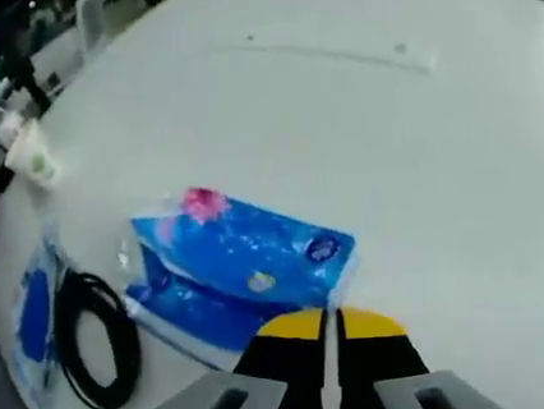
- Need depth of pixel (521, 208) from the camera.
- 0.131 m
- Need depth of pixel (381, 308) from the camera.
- 0.136 m
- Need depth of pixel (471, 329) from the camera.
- 0.113 m
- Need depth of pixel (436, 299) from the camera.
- 0.128 m
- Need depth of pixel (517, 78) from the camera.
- 0.182 m
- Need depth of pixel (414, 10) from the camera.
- 0.282 m
